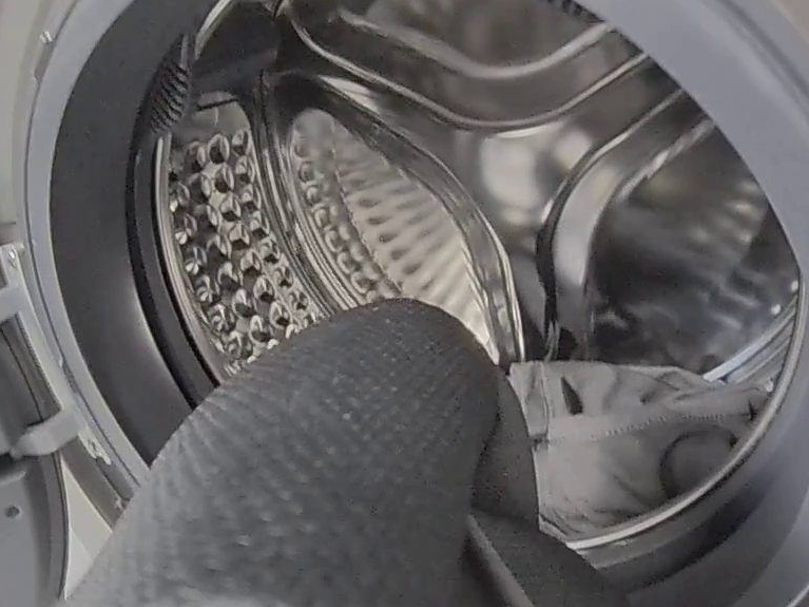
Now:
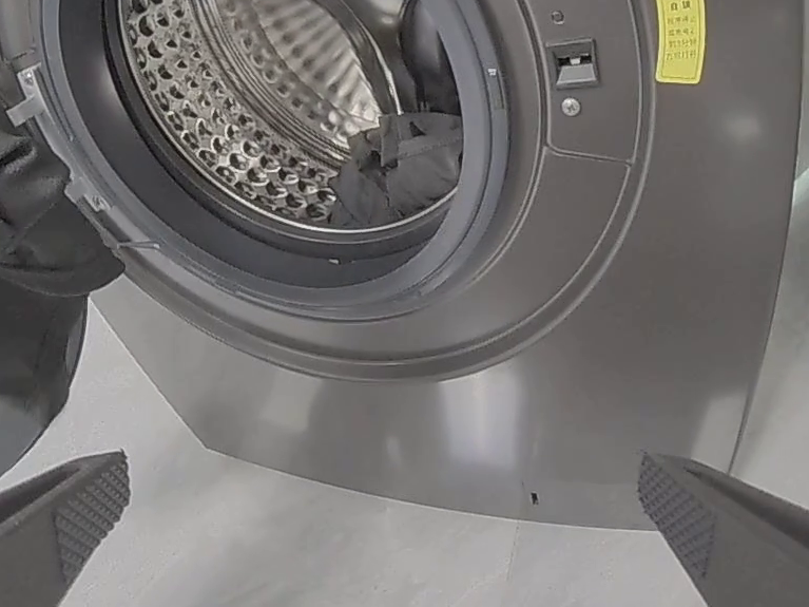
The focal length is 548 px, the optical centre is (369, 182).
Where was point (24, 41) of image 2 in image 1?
[13, 203]
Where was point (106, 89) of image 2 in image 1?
[125, 304]
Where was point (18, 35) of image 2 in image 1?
[8, 190]
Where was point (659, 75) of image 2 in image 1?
out of view
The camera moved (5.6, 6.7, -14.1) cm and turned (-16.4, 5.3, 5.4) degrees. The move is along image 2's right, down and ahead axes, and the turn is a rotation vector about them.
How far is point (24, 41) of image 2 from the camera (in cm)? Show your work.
Match in image 1: (13, 203)
Lens distortion: too large to triangulate
Depth by eye ≈ 36.3 cm
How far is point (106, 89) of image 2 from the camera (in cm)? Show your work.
Match in image 1: (125, 304)
Lens distortion: too large to triangulate
Depth by eye ≈ 39.3 cm
